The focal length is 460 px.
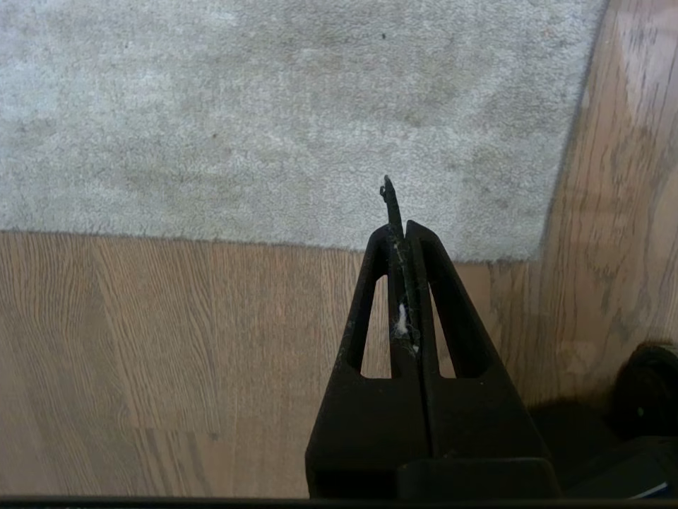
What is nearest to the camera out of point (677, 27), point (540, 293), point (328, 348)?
point (677, 27)

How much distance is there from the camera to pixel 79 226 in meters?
0.501

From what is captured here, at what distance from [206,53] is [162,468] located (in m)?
0.561

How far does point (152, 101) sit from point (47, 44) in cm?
10.0

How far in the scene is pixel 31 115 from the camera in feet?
1.494

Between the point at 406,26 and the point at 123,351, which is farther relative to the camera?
the point at 123,351

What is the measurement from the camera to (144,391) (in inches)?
23.65

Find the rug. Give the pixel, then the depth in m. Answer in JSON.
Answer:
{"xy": [229, 119], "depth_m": 0.439}

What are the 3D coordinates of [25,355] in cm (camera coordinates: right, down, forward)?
(-40.2, 13.1, 60.1)

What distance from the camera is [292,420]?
1.959 ft

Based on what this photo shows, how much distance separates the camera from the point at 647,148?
42.6cm

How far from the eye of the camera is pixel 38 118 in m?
0.456

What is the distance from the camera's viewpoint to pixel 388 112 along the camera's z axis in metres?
0.423

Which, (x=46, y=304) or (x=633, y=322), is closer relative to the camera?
(x=633, y=322)

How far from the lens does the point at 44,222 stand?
50.4 cm

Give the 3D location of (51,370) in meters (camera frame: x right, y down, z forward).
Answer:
(-0.371, 0.151, 0.605)

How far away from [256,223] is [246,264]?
0.054 m

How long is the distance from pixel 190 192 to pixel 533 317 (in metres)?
0.399
